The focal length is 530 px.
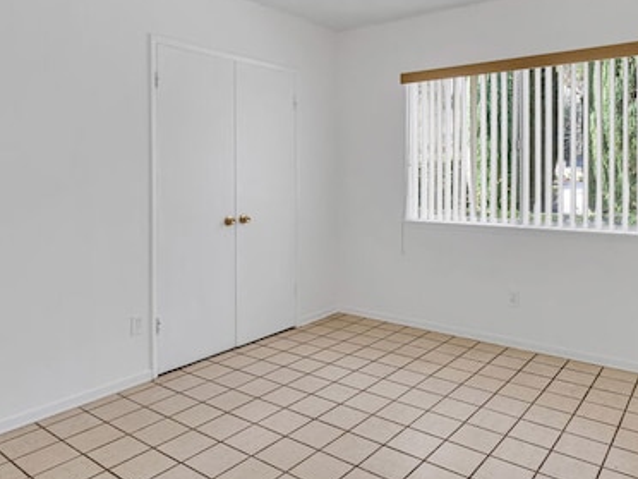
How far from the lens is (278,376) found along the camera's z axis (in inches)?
137

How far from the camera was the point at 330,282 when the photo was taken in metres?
4.87

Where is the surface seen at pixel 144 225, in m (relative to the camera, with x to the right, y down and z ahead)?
(-1.07, -0.10, 3.37)

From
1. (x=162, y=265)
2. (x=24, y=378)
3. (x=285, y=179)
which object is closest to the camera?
(x=24, y=378)

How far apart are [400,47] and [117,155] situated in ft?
7.98

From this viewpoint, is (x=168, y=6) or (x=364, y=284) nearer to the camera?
(x=168, y=6)

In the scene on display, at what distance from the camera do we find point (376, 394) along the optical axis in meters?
3.17

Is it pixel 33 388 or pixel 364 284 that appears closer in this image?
pixel 33 388

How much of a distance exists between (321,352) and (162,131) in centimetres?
188

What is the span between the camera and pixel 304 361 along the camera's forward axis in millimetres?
3730

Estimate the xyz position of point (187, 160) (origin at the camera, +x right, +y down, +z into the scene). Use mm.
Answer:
(-872, -540, 3580)

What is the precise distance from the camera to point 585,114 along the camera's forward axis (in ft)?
10.9

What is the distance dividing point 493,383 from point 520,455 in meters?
0.82

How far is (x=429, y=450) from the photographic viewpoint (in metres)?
2.53

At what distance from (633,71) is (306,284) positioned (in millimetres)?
2952

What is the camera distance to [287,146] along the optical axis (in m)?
4.33

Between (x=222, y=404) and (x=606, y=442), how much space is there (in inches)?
78.5

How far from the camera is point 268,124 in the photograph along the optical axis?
4.14 metres

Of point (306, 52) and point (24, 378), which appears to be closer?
point (24, 378)

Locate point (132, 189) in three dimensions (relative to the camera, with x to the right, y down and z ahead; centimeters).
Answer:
(-112, -31, 329)

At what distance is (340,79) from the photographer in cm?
471

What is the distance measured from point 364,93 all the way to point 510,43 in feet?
4.42

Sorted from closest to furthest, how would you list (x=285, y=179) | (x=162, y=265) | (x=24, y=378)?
1. (x=24, y=378)
2. (x=162, y=265)
3. (x=285, y=179)
